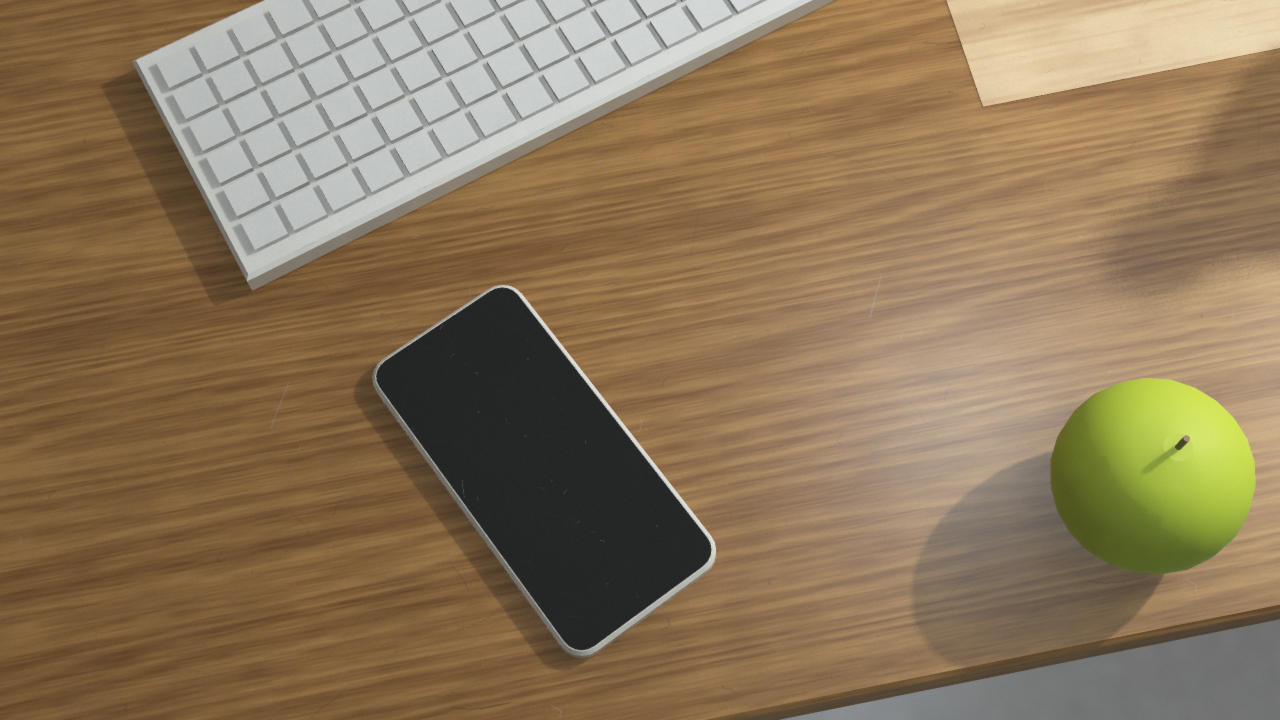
Input: From the camera, how far is the phone at (544, 470)? Report lengths in cm.
Output: 66.0
Input: The point at (265, 505) is how far from the camera? Report lengths in cm.
Output: 66.5
Input: how far away is the point at (546, 412) from the camera in this shot
Report lengths in cm.
Output: 67.0
Input: The point at (414, 4) from the point at (265, 505), distance? Report lengths in cm.
Output: 24.5
Input: Could you estimate how far the point at (530, 42) is from the camera? Report lengths in cm.
Output: 72.8
Input: Estimate the true distance between the phone at (544, 470) and the point at (200, 150). Report lengths in cm.
Output: 21.9
Input: How far is it from the point at (530, 42) over to the point at (521, 456)? Report lengths in cm.
Output: 19.9
Input: What distance separates the point at (546, 412) from the point at (532, 31)? Report lengths in cm.
Output: 18.5
